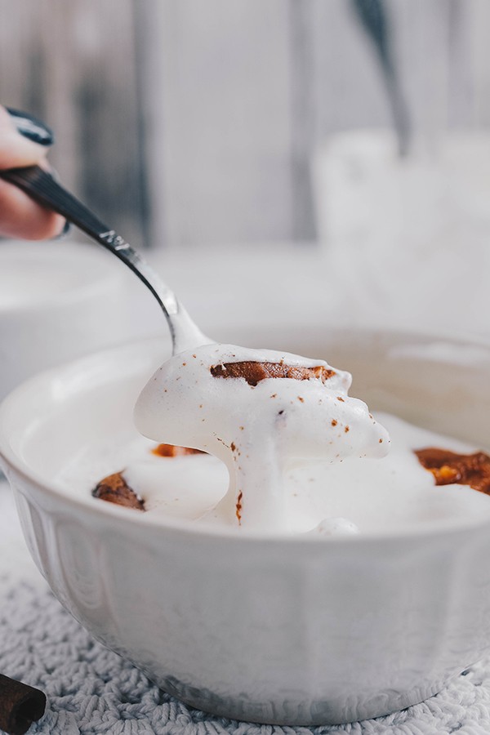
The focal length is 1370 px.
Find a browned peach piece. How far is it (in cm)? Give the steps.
Position in the image: (269, 371)
Endpoints: (211, 370), (333, 373)
Span in the image = sqrt((333 - 211)^2 + (373 - 370)^2) = 122 px
Actual span: about 3.3 cm
Distance from the camera = focal length * actual span / span in the image = 1370 * 3.3 / 122 = 37.1 cm
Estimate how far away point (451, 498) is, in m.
0.386
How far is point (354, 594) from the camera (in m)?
0.309
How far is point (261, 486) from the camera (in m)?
0.355
